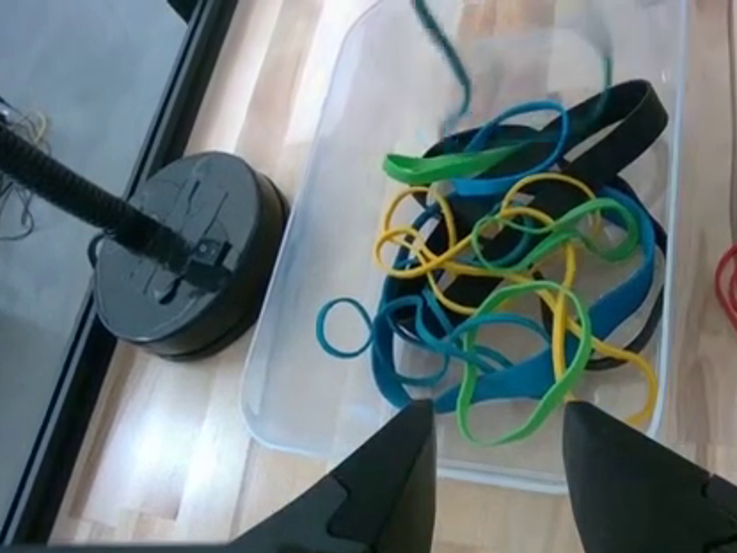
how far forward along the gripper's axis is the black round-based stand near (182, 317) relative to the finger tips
It's 191mm.
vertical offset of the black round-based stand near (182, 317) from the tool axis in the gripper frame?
Shift 44mm down.
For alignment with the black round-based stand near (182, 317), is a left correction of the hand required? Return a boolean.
true
